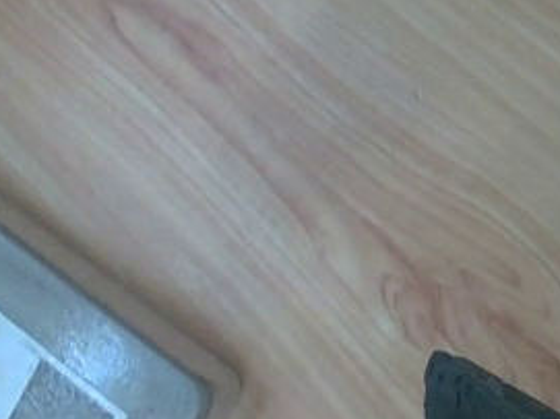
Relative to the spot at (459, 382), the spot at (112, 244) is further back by 15.9 centimeters.
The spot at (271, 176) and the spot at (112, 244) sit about 5.9 centimeters from each other.
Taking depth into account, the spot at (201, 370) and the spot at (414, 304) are 6.4 centimeters apart.
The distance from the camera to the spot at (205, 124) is 27.7 centimeters.
